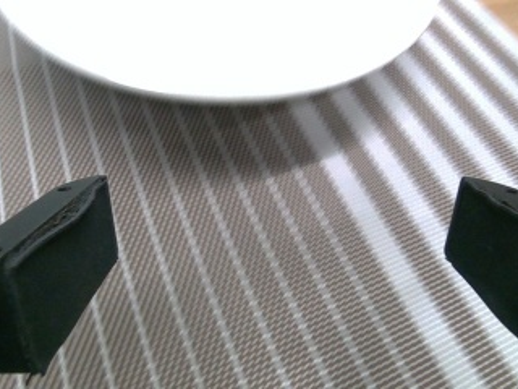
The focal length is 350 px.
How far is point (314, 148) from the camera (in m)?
0.158
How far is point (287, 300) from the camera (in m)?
0.126
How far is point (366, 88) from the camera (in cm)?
17.7
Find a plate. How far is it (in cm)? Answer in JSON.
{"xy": [224, 41], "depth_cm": 17.9}
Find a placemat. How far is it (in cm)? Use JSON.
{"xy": [254, 266], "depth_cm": 13.1}
